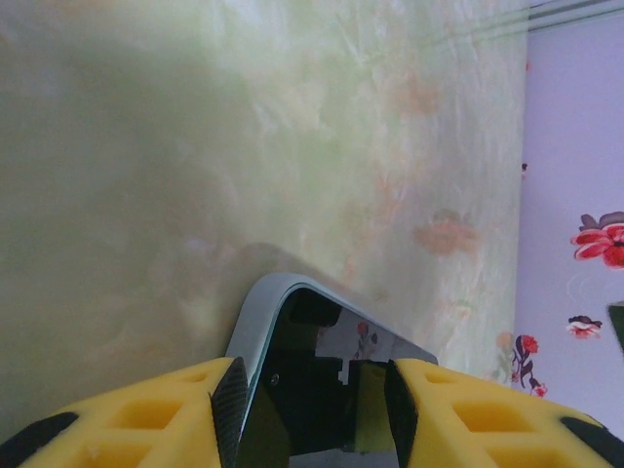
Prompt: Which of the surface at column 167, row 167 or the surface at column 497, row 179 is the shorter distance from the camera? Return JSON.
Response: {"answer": "surface at column 167, row 167"}

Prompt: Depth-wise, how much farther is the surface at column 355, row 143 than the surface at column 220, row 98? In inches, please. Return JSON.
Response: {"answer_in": 2.4}

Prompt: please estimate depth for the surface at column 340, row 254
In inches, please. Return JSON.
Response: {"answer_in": 6.1}

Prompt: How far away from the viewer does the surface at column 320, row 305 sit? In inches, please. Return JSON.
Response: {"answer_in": 4.7}

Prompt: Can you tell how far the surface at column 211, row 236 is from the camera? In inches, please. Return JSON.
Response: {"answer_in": 3.9}

